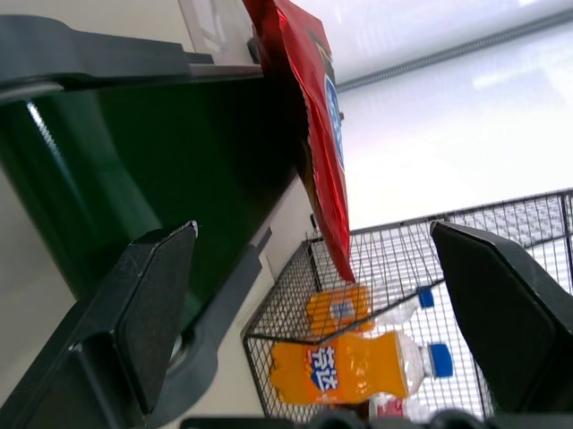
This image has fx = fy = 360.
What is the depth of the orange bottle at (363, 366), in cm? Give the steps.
Physical size ≈ 16.4 cm
Edges: (271, 370), (452, 363)
Apparent size = √((452 − 271)² + (370 − 363)²) = 181 px
Depth = focal length × physical size ÷ apparent size = 360 × 16.4 ÷ 181 = 32.6 cm
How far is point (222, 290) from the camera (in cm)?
12.1
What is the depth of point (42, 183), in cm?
7.8
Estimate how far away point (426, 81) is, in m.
0.820
